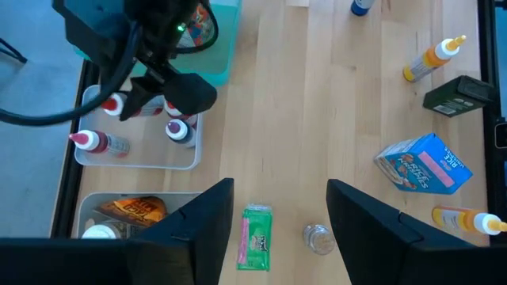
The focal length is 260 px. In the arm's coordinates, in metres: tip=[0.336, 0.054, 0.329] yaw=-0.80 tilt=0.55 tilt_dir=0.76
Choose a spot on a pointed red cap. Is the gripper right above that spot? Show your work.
Pointed red cap: at (78, 138)
Where the gripper would land: (261, 194)
Error right in the picture ≈ -0.251 m
Error up in the picture ≈ 0.075 m
Picture right, in the arm's axes = (cos(yaw), sin(yaw)) = (cos(-0.80), sin(-0.80)) = (0.697, -0.717)
Picture up, in the arm's axes = (-sin(yaw), cos(yaw)) = (0.717, 0.697)
Move = error right × picture right + error up × picture up = -0.251 × (0.697, -0.717) + 0.075 × (0.717, 0.697) = (-0.121, 0.232) m
Target = tip + move = (0.336, 0.054) + (-0.121, 0.232) = (0.215, 0.286) m
Distance to move = √((-0.121)² + 0.232²) = 0.262 m
Lined up (within 0.02 m)? 0.262 ≥ 0.02, so no
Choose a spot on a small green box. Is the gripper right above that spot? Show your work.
Small green box: at (465, 94)
Where the gripper would land: (261, 194)
Error right in the picture ≈ 0.309 m
Error up in the picture ≈ 0.146 m
Picture right, in the arm's axes = (cos(yaw), sin(yaw)) = (cos(-0.80), sin(-0.80)) = (0.697, -0.717)
Picture up, in the arm's axes = (-sin(yaw), cos(yaw)) = (0.717, 0.697)
Move = error right × picture right + error up × picture up = 0.309 × (0.697, -0.717) + 0.146 × (0.717, 0.697) = (0.320, -0.120) m
Target = tip + move = (0.336, 0.054) + (0.320, -0.120) = (0.656, -0.066) m
Distance to move = √(0.320² + (-0.120)²) = 0.342 m
Lined up (within 0.02 m)? 0.342 ≥ 0.02, so no
